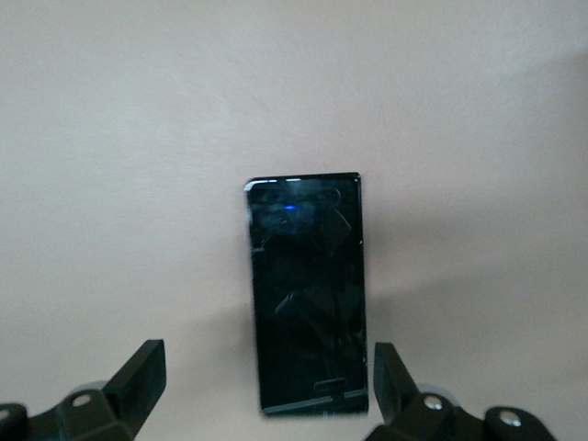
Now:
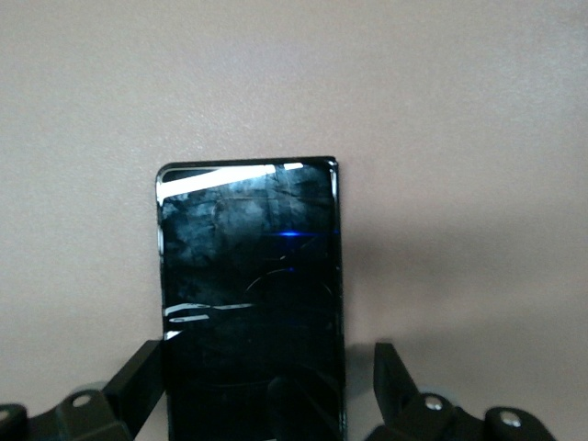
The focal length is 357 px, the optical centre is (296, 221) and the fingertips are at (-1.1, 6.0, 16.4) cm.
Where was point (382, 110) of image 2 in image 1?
[387, 140]
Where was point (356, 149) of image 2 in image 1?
[371, 166]
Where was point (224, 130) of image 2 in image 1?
[286, 154]
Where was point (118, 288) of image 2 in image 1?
[220, 263]
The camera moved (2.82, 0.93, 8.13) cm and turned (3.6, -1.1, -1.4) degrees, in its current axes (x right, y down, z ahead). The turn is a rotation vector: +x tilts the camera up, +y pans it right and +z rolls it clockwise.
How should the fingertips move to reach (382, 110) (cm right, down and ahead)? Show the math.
In image 1: (387, 140)
Lens distortion: small
Without the rotation = (387, 140) rotated by (-3.6, 1.1, 1.4) degrees = (395, 165)
Shift in y = 165 - 110 = 55 px
Pixels from centre = 165 - 221 = -56 px
Depth = (focal length * move down - pixels from centre * move ahead) / shift = (357 * 0.93 - (-56) * 8.13) / 55 = (332.01 - (-455.28)) / 55 = 787.29 / 55 = 14.3 cm
Right of the camera = (x - centre x) * depth / focal length = (382 - 296) * 14.3 / 357 = 3.4 cm
Down from the camera = (y - centre y) * depth / focal length = (110 - 221) * 14.3 / 357 = -4.4 cm
From the fingertips = (right, down, depth) - fingertips = (3.4, -4.4, 14.3) - (-1.1, 6.0, 16.4) = (4.5, -10.4, -2.1) cm
Is that point where the fingertips would close? no
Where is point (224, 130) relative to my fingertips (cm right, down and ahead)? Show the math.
In image 1: (286, 154)
Lens distortion: small
Without the rotation = (286, 154) rotated by (-3.6, 1.1, 1.4) degrees = (294, 177)
Shift in x = 294 - 224 = 70 px
Pixels from centre = 294 - 296 = -2 px
Depth = (focal length * move right - pixels from centre * move ahead) / shift = (357 * 2.82 - (-2) * 8.13) / 70 = (1006.74 - (-16.26)) / 70 = 1023 / 70 = 14.6 cm
Right of the camera = (x - centre x) * depth / focal length = (224 - 296) * 14.6 / 357 = -2.9 cm
Down from the camera = (y - centre y) * depth / focal length = (130 - 221) * 14.6 / 357 = -3.7 cm
From the fingertips = (right, down, depth) - fingertips = (-2.9, -3.7, 14.6) - (-1.1, 6.0, 16.4) = (-1.8, -9.7, -1.8) cm
Is that point where the fingertips would close? no
